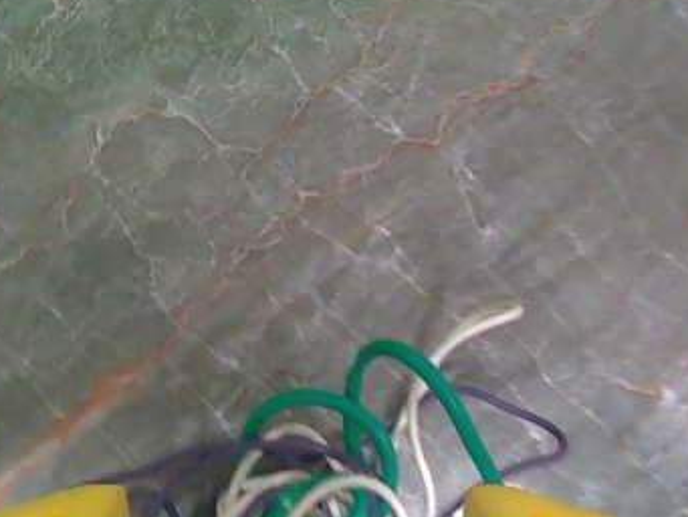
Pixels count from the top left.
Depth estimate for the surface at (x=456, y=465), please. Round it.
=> 0.18 meters.
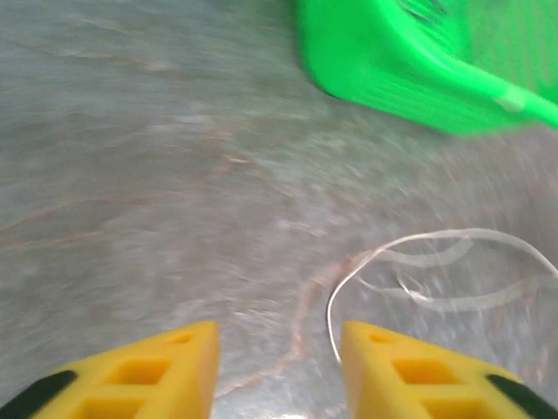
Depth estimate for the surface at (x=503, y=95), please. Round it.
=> 0.19 meters.
